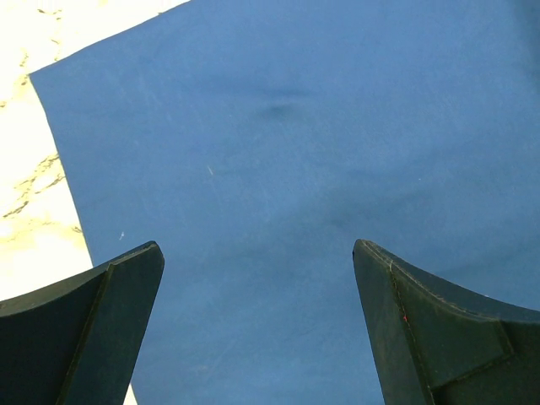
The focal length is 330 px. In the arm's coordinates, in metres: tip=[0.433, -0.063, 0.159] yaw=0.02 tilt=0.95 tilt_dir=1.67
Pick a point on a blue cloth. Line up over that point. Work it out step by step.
Blue cloth: pixel (250, 135)
Going straight down, the gripper lands at: (281, 239)
Offset right in the picture ~ -0.027 m
Offset up in the picture ~ 0.091 m
Picture right, in the arm's axes = (cos(yaw), sin(yaw)) = (cos(0.02), sin(0.02)) = (1.000, 0.020)
Picture up, in the arm's axes = (-sin(yaw), cos(yaw)) = (-0.020, 1.000)
Move = offset right * picture right + offset up * picture up = -0.027 * (1.000, 0.020) + 0.091 * (-0.020, 1.000) = (-0.029, 0.090) m
Target = tip + move = (0.433, -0.063) + (-0.029, 0.090) = (0.404, 0.027) m
Length of the move = sqrt((-0.029)**2 + 0.090**2) = 0.095 m
Lined up to begin with (within 0.02 m)? 0.095 >= 0.02, so no
